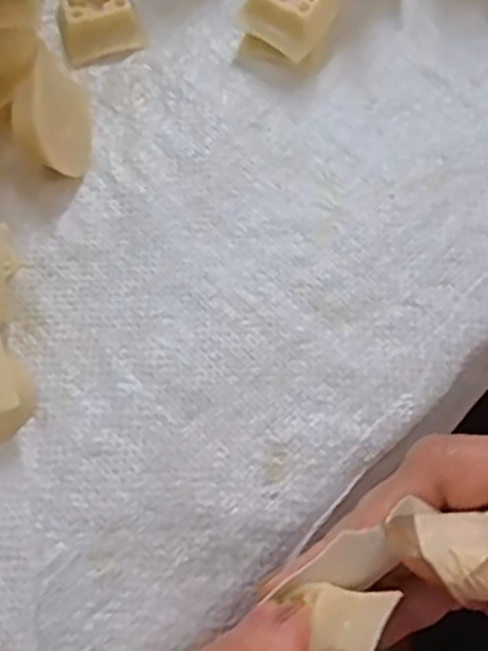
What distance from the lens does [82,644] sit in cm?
24.0

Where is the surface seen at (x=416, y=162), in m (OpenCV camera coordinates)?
(0.079, -0.074, 0.328)

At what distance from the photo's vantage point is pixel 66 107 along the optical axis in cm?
31.3

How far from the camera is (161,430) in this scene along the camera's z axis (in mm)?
272

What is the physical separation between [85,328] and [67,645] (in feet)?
0.399

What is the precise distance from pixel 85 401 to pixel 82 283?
0.052 m

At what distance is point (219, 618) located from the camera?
0.248 meters

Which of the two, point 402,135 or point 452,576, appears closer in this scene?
point 452,576

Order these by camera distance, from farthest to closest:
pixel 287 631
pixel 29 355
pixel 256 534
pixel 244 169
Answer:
pixel 244 169 → pixel 29 355 → pixel 256 534 → pixel 287 631

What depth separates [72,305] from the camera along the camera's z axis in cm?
29.2

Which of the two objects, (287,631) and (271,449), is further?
(271,449)

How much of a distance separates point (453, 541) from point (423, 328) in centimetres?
13.2

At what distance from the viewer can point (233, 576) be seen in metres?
0.253

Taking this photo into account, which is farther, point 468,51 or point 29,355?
point 468,51

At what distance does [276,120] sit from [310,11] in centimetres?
4.8

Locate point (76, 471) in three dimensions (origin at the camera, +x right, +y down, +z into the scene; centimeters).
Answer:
(-6.4, 5.6, 26.4)

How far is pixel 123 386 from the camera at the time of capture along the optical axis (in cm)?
27.9

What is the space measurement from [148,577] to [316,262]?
0.480ft

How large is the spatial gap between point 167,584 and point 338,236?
16.2 cm

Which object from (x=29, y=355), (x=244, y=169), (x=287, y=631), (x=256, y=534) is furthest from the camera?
(x=244, y=169)

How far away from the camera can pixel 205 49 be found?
34.8 cm

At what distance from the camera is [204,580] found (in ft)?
0.824

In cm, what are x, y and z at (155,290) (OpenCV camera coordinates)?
(-3.8, -1.5, 29.8)
